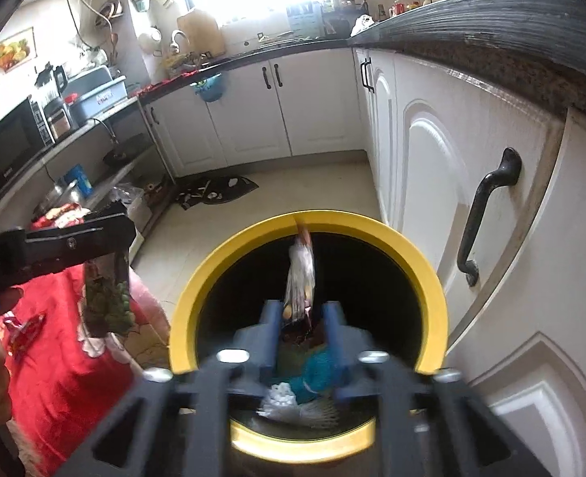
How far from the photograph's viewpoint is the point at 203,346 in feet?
0.778

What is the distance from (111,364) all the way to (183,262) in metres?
0.990

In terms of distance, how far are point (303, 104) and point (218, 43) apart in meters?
0.937

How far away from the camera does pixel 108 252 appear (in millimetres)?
101

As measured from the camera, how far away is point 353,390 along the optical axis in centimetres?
6.5

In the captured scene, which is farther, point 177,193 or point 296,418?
point 177,193

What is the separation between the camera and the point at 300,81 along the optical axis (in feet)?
3.506

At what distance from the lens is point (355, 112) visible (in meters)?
1.143

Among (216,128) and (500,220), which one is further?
(216,128)

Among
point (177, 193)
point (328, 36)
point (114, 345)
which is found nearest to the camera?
point (114, 345)

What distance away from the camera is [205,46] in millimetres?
1303

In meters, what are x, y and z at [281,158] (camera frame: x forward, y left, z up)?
(1.417, 0.068, 0.471)

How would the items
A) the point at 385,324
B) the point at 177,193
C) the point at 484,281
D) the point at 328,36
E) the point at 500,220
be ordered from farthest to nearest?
the point at 177,193 → the point at 328,36 → the point at 385,324 → the point at 484,281 → the point at 500,220

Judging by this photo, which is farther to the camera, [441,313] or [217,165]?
[217,165]

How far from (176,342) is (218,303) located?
79 millimetres

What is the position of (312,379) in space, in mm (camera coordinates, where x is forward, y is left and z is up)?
(283, -24, -181)

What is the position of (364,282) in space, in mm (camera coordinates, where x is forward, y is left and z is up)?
(306, -91, -56)

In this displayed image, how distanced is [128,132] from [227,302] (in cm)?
166.4

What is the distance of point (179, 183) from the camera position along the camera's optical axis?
158.5 centimetres

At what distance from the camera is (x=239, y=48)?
136.7 centimetres

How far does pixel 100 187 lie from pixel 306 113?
1.189 metres

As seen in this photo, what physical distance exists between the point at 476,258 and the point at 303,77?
120.5 cm

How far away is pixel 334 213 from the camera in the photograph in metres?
0.296
